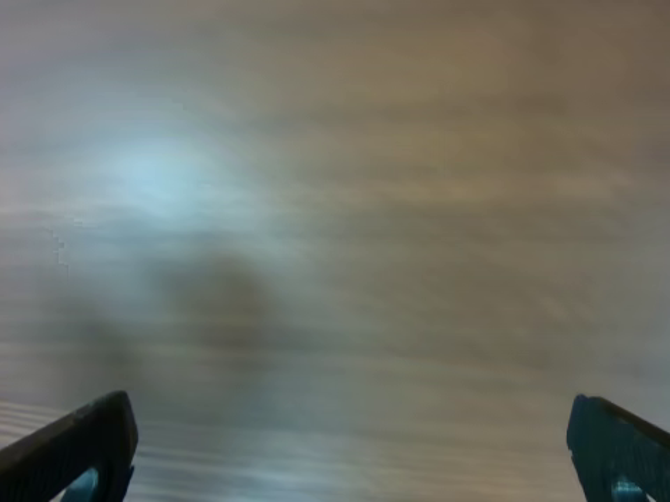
Q1. I'd like the distance from the camera to the spot at pixel (17, 356).
A1. roughly 12.3 inches

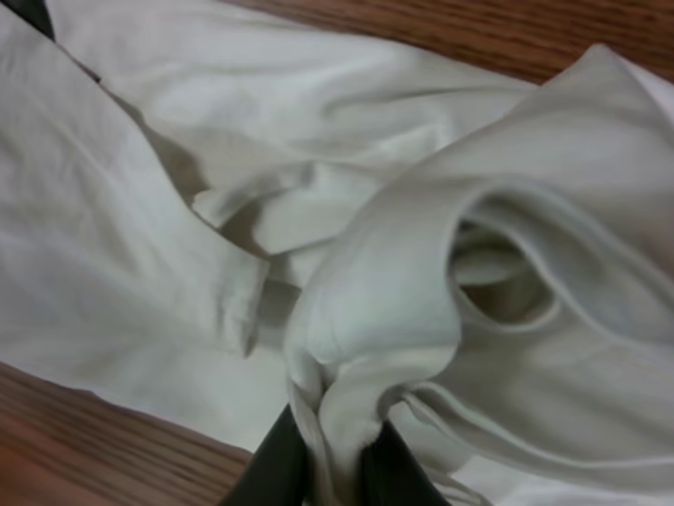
Q2. I'd like the distance from the camera to the spot at pixel (230, 177).
A2. roughly 6.3 inches

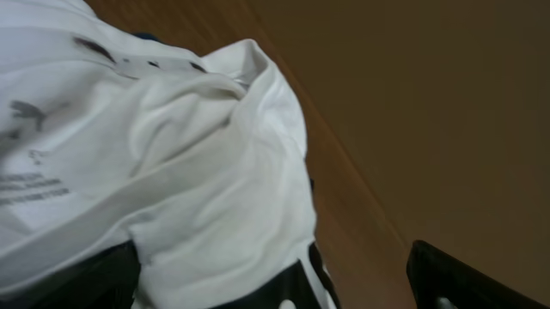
Q3. I'd like the distance from the camera to the spot at pixel (375, 144).
A3. roughly 19.1 inches

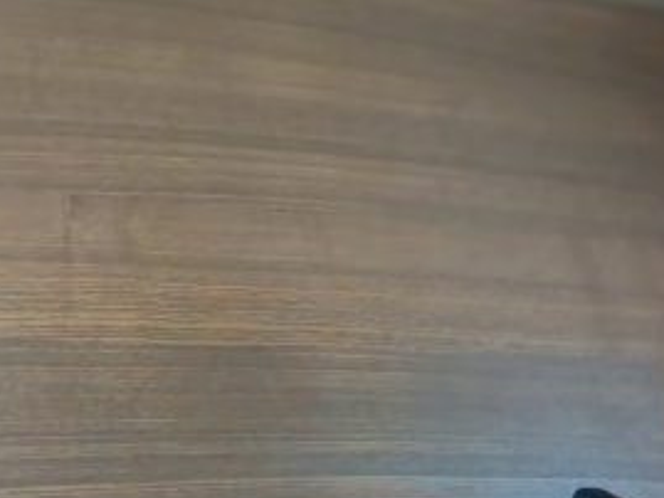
Q4. I'd like the distance from the camera to the spot at pixel (309, 205).
A4. roughly 21.6 inches

